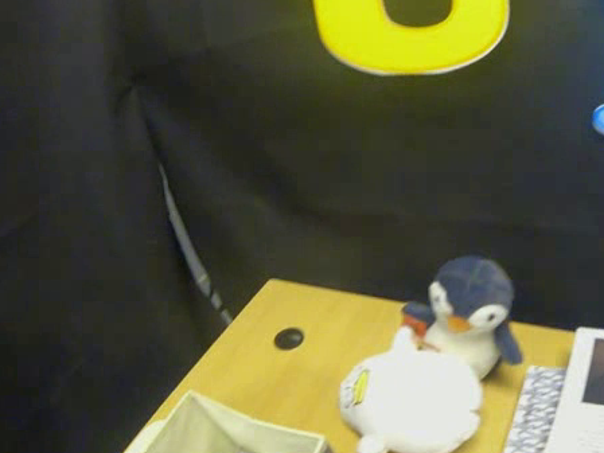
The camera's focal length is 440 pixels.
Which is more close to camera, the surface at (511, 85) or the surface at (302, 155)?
The surface at (511, 85), by the look of it.
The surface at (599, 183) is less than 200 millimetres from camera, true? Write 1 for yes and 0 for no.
0
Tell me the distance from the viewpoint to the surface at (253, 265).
1052 millimetres, roughly.
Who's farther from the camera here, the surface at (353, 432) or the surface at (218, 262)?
The surface at (218, 262) lies farther out.
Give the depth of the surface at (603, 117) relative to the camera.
Estimated at 464 millimetres.
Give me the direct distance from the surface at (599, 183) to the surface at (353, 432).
It's about 527 millimetres.
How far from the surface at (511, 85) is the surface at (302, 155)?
My estimate is 396 millimetres.
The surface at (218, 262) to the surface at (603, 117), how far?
Around 944 millimetres, point to point.
